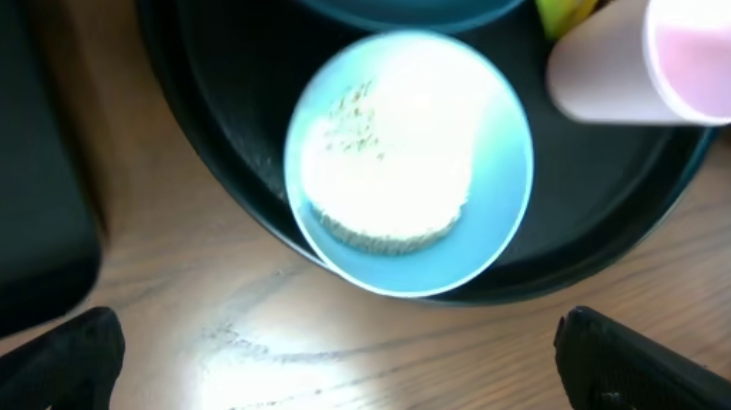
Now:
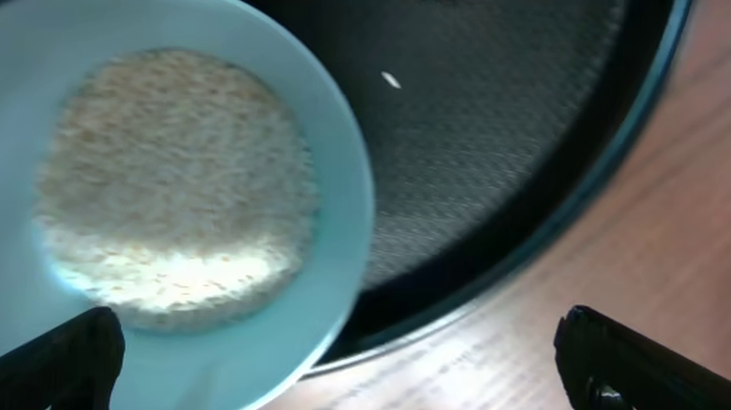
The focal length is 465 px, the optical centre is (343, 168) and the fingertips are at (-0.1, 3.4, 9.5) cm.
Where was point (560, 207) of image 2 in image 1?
[592, 256]
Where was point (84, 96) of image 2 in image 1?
[364, 88]
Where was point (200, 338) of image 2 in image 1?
[373, 255]
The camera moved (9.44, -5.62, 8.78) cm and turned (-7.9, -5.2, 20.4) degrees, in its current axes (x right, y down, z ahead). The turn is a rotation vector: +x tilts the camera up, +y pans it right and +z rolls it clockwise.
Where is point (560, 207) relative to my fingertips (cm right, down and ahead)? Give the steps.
In image 1: (592, 256)
Lens distortion: small
Corrected for the turn = (592, 256) rotated by (7.9, 5.2, -20.4) degrees = (652, 91)
Parallax in y = 91 - 207 = -116 px
Pixels from centre = 91 - 168 = -77 px
Depth = (focal length × move down - pixels from centre × move ahead) / parallax = (465 × (-5.62) - (-77) × 8.78) / (-116) = (-2613.3 - (-676.06)) / (-116) = -1937.24 / (-116) = 16.7 cm
Right of the camera = (x - centre x) × depth / focal length = (560 - 343) × 16.7 / 465 = 7.8 cm
Down from the camera = (y - centre y) × depth / focal length = (207 - 168) × 16.7 / 465 = 1.4 cm
Offset = (right, down, depth) - fingertips = (7.8, 1.4, 16.7) - (-0.1, 3.4, 9.5) = (7.9, -2.0, 7.2) cm
Between the fingers? no
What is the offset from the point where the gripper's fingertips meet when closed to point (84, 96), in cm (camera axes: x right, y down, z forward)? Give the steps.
In image 1: (364, 88)
Lens distortion: small
Corrected for the turn = (364, 88) rotated by (7.9, 5.2, -20.4) degrees = (365, 11)
Parallax in x = 365 - 84 = 281 px
Pixels from centre = 365 - 343 = 22 px
Depth = (focal length × move right - pixels from centre × move ahead) / parallax = (465 × 9.44 - 22 × 8.78) / 281 = (4389.6 - 193.16) / 281 = 4196.44 / 281 = 14.9 cm
Right of the camera = (x - centre x) × depth / focal length = (84 - 343) × 14.9 / 465 = -8.3 cm
Down from the camera = (y - centre y) × depth / focal length = (96 - 168) × 14.9 / 465 = -2.3 cm
Offset = (right, down, depth) - fingertips = (-8.3, -2.3, 14.9) - (-0.1, 3.4, 9.5) = (-8.2, -5.7, 5.4) cm
Between the fingers? no
